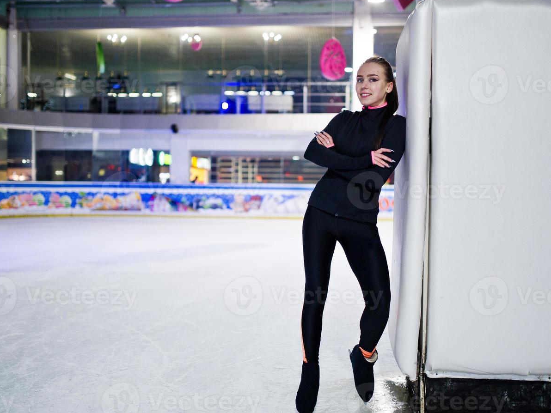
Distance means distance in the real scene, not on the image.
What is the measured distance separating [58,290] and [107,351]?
162 centimetres

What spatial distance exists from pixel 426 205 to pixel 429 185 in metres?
0.07

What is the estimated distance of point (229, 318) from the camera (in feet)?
9.72

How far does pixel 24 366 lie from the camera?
2.15 meters

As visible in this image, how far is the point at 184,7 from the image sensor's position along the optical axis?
13.2 m

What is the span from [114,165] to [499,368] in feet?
45.6

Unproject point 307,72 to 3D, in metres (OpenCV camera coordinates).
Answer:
(1.04, -4.33, 14.95)

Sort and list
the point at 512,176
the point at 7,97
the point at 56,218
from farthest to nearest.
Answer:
the point at 7,97
the point at 56,218
the point at 512,176

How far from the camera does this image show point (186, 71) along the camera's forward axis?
16065 millimetres

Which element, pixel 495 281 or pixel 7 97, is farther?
pixel 7 97

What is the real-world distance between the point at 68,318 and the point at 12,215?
30.0ft

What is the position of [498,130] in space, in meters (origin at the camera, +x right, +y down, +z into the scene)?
(0.76, -0.26, 1.58)

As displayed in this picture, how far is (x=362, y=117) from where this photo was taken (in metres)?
1.76

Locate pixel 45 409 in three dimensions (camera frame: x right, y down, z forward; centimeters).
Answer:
(-86, 76, 173)

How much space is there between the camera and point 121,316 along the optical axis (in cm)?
299

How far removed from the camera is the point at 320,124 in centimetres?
1184

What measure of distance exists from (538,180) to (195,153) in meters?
12.7

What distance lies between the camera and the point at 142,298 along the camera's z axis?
3473 millimetres

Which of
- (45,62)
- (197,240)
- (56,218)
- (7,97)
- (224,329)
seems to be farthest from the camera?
(45,62)

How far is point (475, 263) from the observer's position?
162 centimetres

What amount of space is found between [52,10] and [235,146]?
6731 millimetres

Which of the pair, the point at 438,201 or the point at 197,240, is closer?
the point at 438,201

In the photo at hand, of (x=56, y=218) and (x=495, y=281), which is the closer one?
(x=495, y=281)
